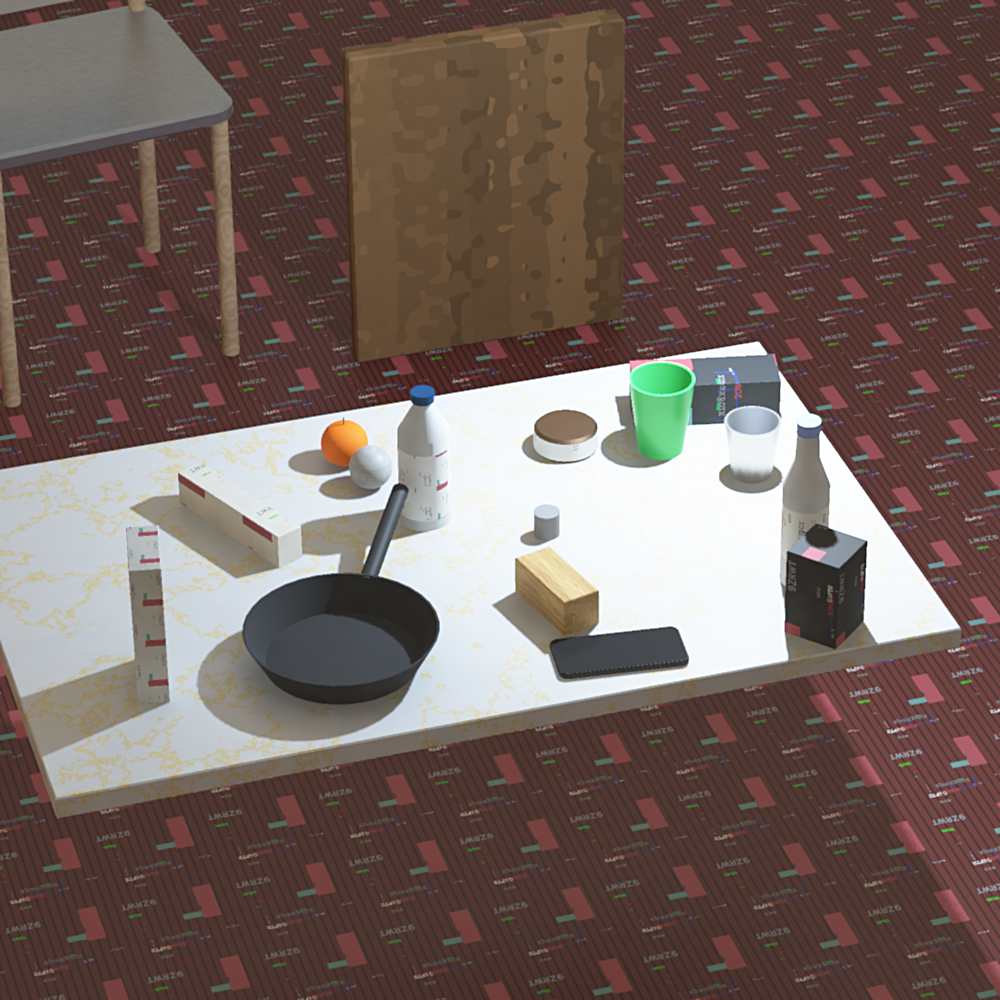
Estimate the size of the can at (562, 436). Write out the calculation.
True size ≈ 8.4 cm
Endpoints: (533, 436), (597, 436)
Size in pixels = 597 - 533 = 64 px
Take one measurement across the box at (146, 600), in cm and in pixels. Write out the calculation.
True size ≈ 21.4 cm
Endpoints: (141, 526), (153, 702)
Size in pixels = √((153 - 141)² + (702 - 526)²) = 176 px
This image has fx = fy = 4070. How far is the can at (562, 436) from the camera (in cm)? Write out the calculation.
Depth = focal length · true size / size in pixels = 4070 · 8.4 / 64 = 534.2 cm
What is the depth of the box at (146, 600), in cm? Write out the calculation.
Depth = focal length · true size / size in pixels = 4070 · 21.4 / 176 = 494.9 cm
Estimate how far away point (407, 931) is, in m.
5.468
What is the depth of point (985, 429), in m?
6.515
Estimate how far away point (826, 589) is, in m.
4.923
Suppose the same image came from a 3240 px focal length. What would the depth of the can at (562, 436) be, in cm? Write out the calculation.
Depth = focal length · true size / size in pixels = 3240 · 8.4 / 64 = 425.2 cm
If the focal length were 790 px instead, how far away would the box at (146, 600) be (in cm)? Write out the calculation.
Depth = focal length · true size / size in pixels = 790 · 21.4 / 176 = 96.1 cm
